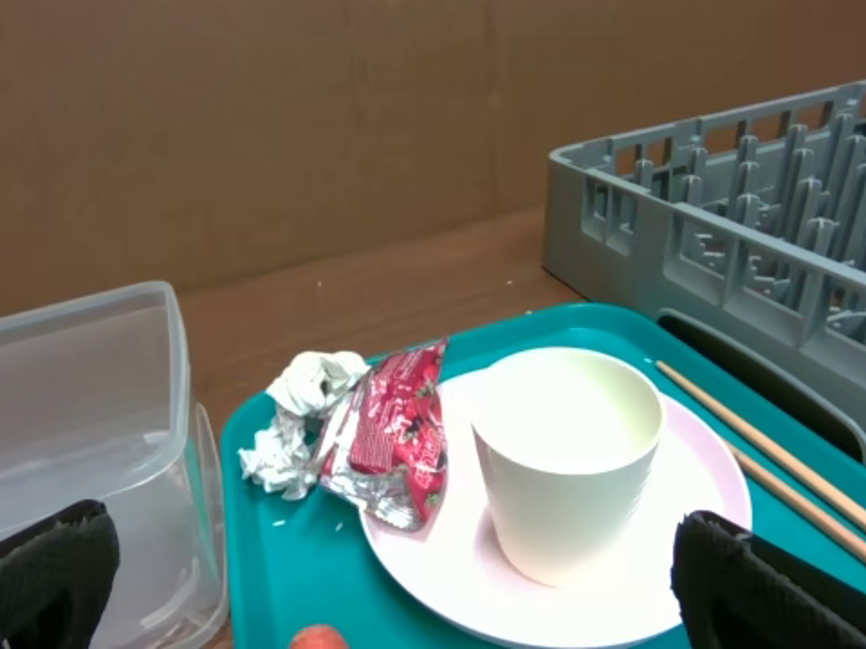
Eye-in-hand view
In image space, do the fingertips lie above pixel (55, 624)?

yes

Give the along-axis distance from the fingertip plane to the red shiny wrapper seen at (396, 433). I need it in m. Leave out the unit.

0.178

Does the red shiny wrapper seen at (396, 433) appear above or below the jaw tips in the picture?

above

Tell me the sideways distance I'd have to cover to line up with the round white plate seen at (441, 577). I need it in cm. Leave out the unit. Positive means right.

2.1

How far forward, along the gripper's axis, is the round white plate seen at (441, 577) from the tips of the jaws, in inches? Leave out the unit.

4.6

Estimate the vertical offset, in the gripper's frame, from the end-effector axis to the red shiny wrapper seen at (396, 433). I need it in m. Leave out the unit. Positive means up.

-0.112

